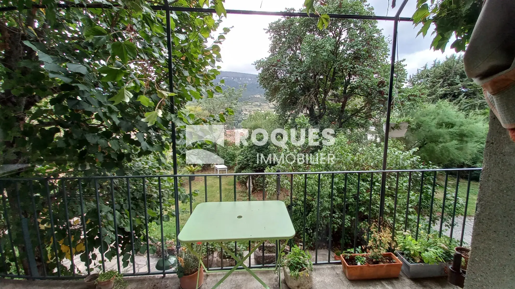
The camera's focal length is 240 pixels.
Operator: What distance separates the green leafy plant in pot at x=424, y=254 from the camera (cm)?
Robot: Its depth is about 202.9cm.
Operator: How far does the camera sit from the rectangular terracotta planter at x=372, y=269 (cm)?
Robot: Looks like 200.7cm.
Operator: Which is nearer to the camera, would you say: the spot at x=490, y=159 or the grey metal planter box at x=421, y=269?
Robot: The spot at x=490, y=159.
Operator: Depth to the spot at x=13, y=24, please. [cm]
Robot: Approximately 186.2cm.
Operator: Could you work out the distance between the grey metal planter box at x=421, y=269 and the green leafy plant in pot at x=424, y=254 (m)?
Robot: Just about 0.125m.
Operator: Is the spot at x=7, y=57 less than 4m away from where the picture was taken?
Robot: Yes
